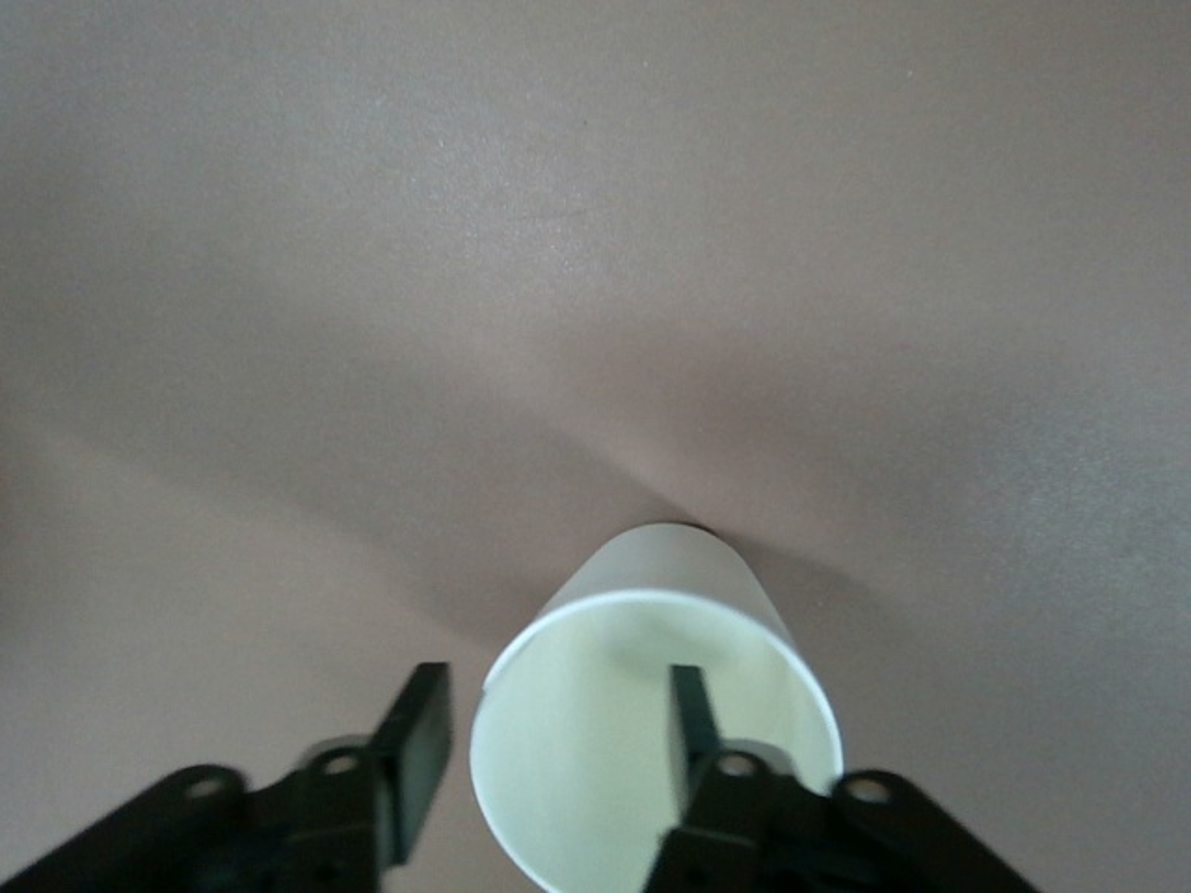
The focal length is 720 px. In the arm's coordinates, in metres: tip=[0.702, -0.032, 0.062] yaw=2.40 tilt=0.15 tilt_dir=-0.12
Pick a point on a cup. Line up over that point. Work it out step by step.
Cup: pixel (652, 631)
Where the gripper would land: (593, 615)
Gap right in the picture ≈ 0.019 m
Gap up in the picture ≈ -0.006 m
Picture right, in the arm's axes = (cos(yaw), sin(yaw)) = (cos(2.40), sin(2.40)) = (-0.737, 0.675)
Picture up, in the arm's axes = (-sin(yaw), cos(yaw)) = (-0.675, -0.737)
Move = gap right × picture right + gap up × picture up = 0.019 × (-0.737, 0.675) + (-0.006) × (-0.675, -0.737) = (-0.010, 0.017) m
Target = tip + move = (0.702, -0.032) + (-0.010, 0.017) = (0.692, -0.015) m
Distance to move = √((-0.010)² + 0.017²) = 0.01972 m
Already lined up (within 0.02 m)? 0.01972 < 0.02, so yes
